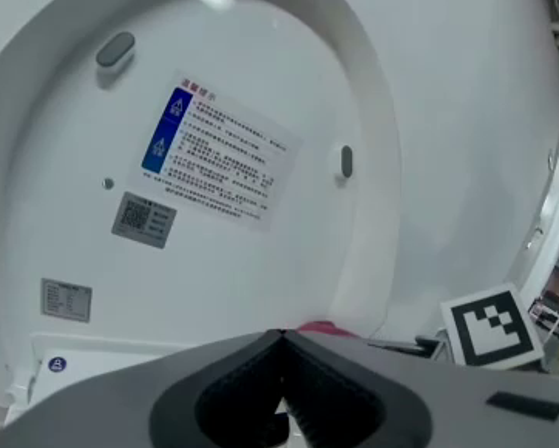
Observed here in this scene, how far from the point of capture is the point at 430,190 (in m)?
0.552

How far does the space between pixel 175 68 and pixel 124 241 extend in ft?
0.532

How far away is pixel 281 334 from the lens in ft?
0.332

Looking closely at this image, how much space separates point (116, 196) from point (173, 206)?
2.01 inches

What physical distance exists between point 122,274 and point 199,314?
90mm

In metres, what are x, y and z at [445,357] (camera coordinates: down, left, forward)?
(0.100, -0.124, 0.139)

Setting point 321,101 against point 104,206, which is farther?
point 321,101

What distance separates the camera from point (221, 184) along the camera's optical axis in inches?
8.64

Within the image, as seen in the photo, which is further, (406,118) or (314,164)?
(406,118)

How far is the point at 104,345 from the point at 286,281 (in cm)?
21.5

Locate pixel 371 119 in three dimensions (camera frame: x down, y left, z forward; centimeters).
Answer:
(-13.7, -12.1, 27.9)

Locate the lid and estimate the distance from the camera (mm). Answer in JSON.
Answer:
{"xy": [169, 135], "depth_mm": 187}

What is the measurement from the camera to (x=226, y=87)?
0.658 ft

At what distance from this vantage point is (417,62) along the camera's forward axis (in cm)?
44.4

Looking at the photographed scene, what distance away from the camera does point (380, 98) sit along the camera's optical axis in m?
0.266

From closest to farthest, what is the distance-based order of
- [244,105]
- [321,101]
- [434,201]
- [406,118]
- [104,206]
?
[104,206] → [244,105] → [321,101] → [406,118] → [434,201]

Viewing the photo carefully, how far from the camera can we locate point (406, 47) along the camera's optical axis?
1.378ft

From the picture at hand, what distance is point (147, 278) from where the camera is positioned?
202 millimetres
